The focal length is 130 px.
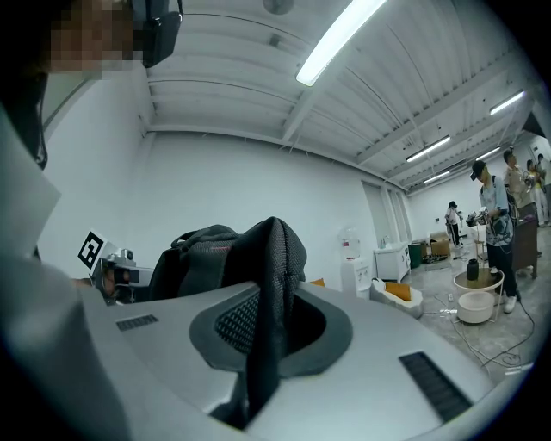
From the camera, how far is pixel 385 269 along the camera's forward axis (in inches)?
83.82

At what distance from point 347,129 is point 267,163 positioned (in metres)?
1.52

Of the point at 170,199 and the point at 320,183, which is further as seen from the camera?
the point at 320,183

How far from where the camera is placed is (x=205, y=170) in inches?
50.15

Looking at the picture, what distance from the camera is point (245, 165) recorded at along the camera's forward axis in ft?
4.91

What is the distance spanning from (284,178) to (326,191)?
2.635 ft

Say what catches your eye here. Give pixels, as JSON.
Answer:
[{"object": "black mesh shoulder strap", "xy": [273, 276]}, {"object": "white bowl", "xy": [475, 306]}]

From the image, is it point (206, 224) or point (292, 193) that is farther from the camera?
point (292, 193)

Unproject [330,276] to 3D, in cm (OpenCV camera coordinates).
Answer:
(81.5, 88.2, 178.5)

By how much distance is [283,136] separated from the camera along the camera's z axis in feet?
5.65

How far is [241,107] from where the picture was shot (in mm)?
1323

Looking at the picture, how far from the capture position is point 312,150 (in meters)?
1.99

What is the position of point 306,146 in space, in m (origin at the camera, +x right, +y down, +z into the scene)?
(0.475, -1.115, 1.888)

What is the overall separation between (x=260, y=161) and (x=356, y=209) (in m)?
2.08

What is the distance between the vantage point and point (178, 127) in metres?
1.17

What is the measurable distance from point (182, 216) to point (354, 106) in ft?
8.19

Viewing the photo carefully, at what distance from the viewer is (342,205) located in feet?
7.17

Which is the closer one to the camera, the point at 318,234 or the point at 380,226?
the point at 318,234
